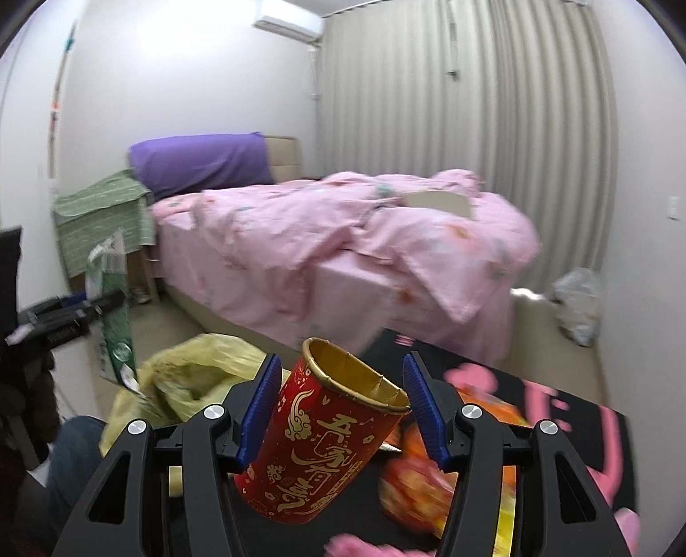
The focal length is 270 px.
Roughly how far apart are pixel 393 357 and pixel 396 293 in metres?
0.138

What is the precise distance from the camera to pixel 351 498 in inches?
7.93

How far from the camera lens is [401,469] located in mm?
199

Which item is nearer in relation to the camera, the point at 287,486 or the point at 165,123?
the point at 287,486

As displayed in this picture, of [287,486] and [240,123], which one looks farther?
[240,123]

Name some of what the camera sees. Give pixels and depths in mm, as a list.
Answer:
- yellow bag (186, 378): 362 mm
- white plastic bag (577, 303): 1196 mm

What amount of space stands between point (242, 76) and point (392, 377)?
2.572 meters

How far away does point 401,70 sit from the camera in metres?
1.875

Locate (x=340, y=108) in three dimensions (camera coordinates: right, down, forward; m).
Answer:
(-0.023, -1.692, 2.364)

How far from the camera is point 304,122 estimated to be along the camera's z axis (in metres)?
2.483

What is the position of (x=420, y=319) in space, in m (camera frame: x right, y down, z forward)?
(0.140, 0.074, 0.484)

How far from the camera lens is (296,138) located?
242.6 cm

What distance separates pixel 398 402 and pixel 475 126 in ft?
7.376

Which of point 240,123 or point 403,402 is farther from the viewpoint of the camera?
point 240,123

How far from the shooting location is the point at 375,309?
0.540 meters

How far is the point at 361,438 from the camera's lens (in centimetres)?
9.5

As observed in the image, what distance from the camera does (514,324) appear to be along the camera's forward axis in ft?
4.741

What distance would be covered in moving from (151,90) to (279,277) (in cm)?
196.4
